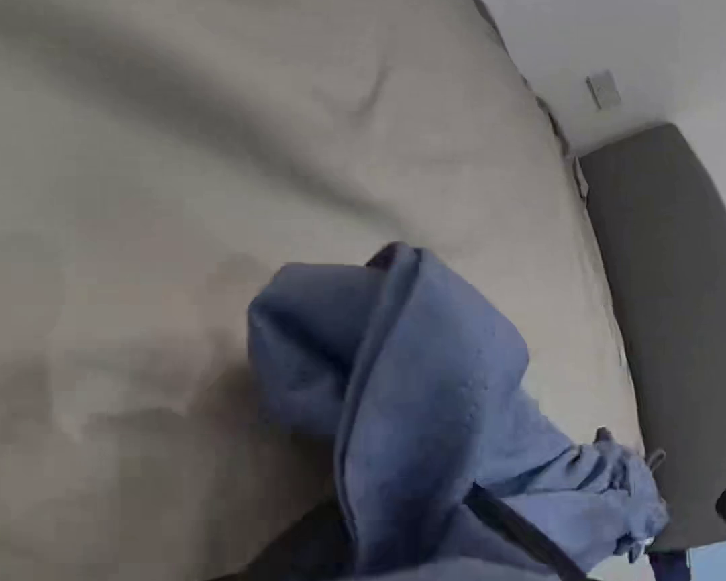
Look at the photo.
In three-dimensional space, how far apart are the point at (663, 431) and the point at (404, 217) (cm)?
108.6
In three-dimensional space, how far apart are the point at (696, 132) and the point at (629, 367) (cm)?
106.0
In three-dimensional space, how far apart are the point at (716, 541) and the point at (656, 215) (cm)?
107.1
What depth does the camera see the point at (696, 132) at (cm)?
105.9
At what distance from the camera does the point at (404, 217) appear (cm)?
20.8
